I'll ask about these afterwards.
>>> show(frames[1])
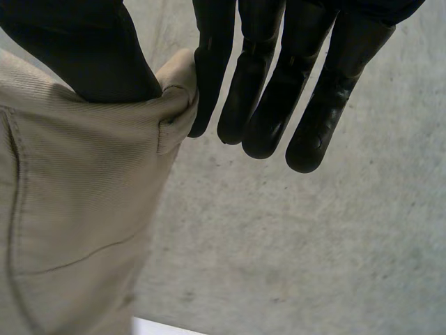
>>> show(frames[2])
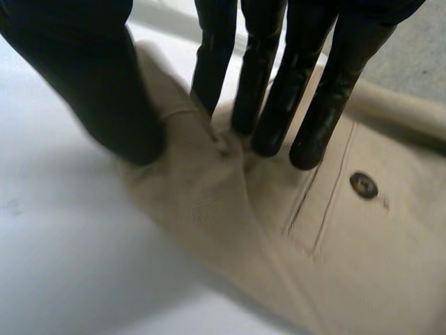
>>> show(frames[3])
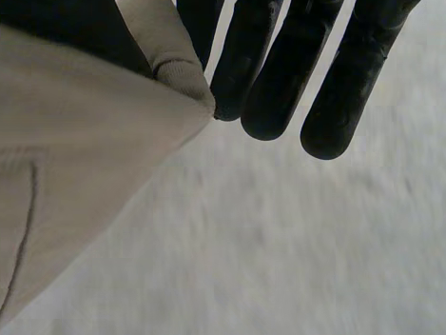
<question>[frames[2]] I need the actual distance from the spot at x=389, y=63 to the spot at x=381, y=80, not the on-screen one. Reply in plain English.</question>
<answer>Just about 4.1 centimeters.</answer>
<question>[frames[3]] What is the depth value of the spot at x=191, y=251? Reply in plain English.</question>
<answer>About 59.9 centimeters from the camera.</answer>
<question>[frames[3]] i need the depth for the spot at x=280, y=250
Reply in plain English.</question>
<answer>Depth: 59.7 centimeters.</answer>
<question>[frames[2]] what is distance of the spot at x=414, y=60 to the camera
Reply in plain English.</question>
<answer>Somewhere near 62.3 centimeters.</answer>
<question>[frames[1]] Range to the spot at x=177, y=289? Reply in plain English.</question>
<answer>64.7 centimeters or so.</answer>
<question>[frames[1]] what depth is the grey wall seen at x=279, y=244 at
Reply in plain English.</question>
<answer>The grey wall seen at x=279, y=244 sits about 64.4 centimeters away.</answer>
